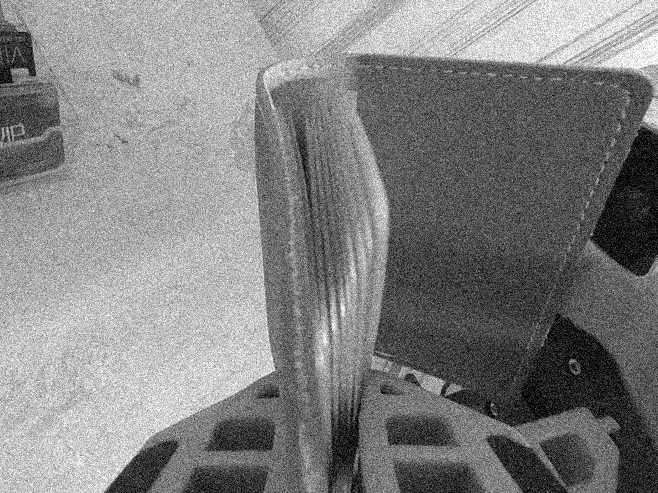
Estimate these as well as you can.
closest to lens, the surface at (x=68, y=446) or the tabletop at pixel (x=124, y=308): surface at (x=68, y=446)
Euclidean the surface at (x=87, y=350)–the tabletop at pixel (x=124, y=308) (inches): 1.6
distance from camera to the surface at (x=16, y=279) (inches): 9.9
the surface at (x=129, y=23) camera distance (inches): 16.3
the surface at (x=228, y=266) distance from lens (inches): 15.6
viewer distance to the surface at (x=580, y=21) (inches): 21.1
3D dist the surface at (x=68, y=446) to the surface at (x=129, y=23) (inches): 15.7
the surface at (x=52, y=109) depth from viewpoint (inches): 10.5
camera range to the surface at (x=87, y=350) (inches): 10.6
